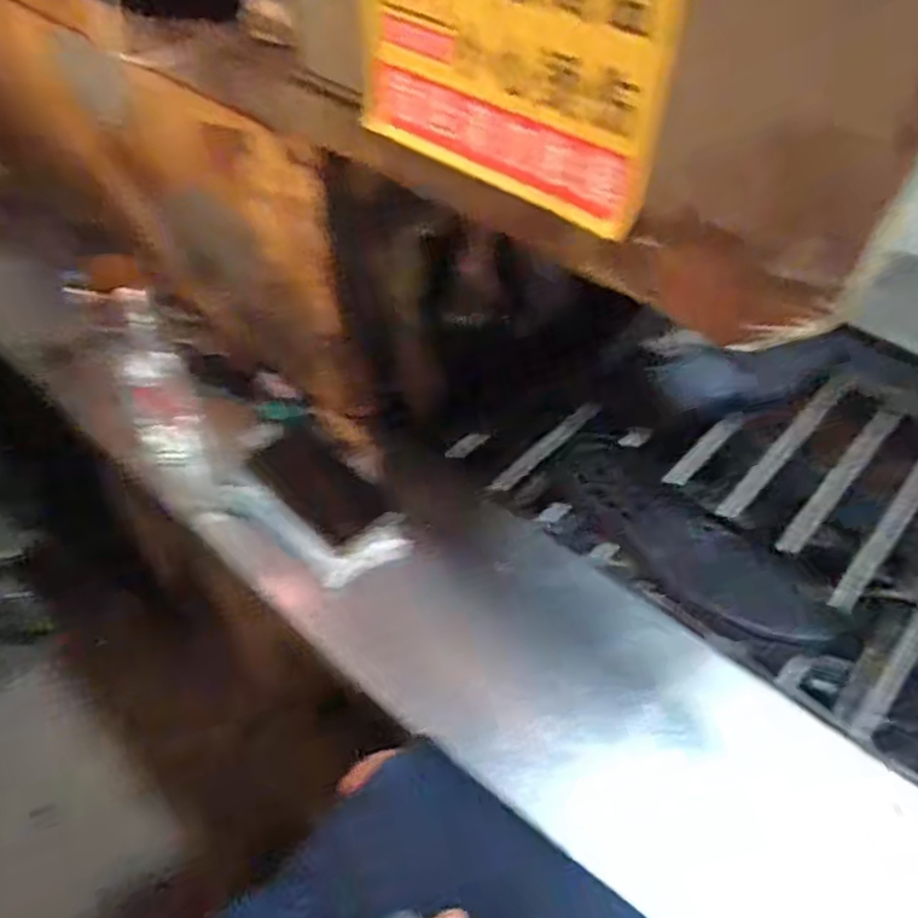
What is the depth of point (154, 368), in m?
0.691
